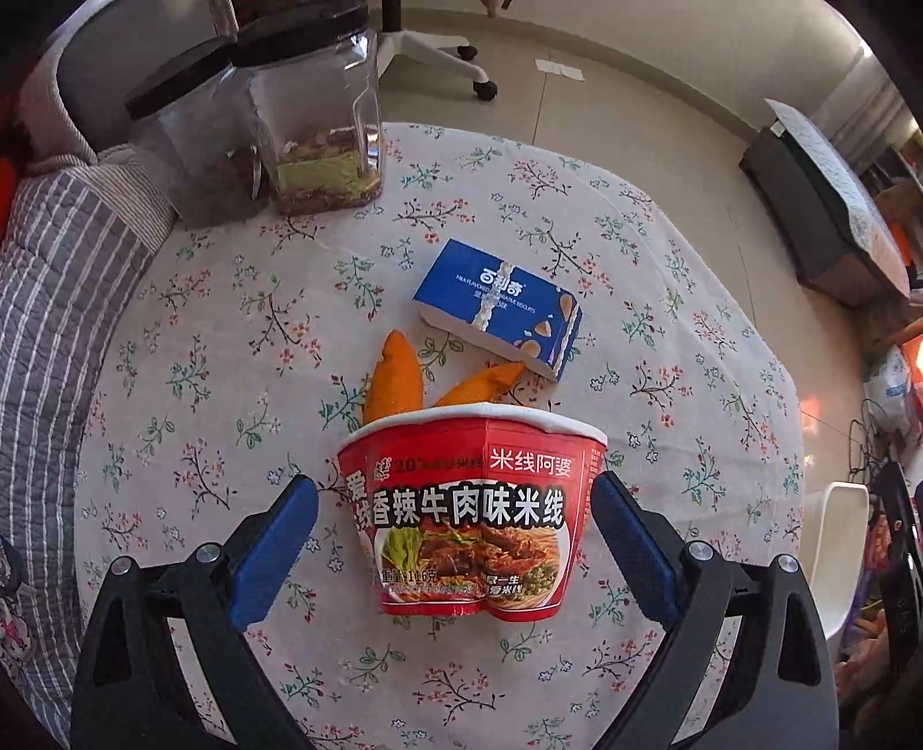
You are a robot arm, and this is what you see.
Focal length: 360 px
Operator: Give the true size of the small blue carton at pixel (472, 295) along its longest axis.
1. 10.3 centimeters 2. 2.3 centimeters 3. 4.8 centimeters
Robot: 1
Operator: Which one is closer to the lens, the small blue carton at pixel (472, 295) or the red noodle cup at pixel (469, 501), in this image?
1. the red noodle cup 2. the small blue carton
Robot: 1
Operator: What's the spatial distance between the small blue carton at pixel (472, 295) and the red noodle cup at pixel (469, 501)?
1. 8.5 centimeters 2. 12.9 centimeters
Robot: 2
